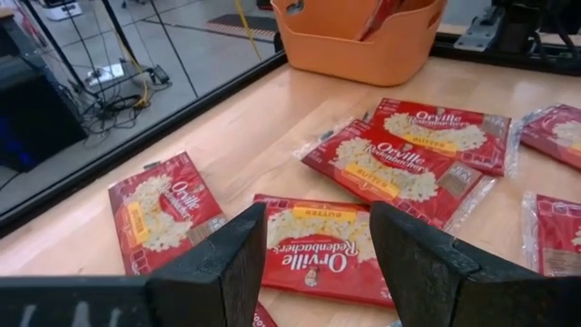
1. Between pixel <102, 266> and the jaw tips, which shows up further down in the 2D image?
pixel <102, 266>
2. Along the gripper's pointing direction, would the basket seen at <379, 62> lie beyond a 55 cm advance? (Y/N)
N
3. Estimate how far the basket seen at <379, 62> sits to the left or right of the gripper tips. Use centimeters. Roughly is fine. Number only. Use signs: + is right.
12
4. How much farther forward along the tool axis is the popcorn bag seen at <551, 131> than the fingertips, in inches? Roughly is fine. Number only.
9
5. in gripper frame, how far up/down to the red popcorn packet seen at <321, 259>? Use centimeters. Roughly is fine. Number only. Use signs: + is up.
-10
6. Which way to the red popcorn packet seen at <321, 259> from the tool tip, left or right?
right
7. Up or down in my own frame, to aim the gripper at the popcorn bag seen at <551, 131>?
down
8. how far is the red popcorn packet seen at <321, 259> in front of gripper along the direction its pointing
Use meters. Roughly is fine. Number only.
0.11
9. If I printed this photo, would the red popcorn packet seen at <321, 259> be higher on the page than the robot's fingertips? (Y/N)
N
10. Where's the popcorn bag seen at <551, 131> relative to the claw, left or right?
right
